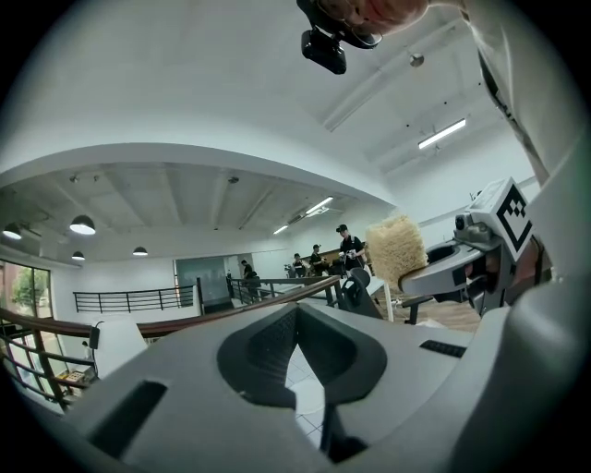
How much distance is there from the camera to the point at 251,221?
5.334 m

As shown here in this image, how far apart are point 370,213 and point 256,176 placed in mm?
3534

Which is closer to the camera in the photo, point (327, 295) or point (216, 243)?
point (327, 295)

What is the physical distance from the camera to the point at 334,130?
220.5cm

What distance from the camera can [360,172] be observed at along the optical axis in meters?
2.400

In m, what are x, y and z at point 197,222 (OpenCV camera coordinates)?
(-3.563, -0.483, 4.395)

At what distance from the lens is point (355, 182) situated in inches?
83.38

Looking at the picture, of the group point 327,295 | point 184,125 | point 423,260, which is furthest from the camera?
point 327,295

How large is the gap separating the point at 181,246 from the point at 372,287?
5.647 metres

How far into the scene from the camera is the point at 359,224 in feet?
14.313

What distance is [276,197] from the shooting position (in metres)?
4.099

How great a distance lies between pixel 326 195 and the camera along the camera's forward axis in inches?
171.30

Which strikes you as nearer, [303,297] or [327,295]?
[303,297]

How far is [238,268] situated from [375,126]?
6345 mm

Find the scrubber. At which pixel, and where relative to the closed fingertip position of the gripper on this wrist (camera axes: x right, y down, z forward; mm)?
(397,251), offset (109, -35, 30)

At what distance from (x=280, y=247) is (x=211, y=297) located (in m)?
3.482

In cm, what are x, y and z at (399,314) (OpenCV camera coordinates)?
(159.8, 122.7, 170.2)

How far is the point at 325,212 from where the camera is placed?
4.901 meters
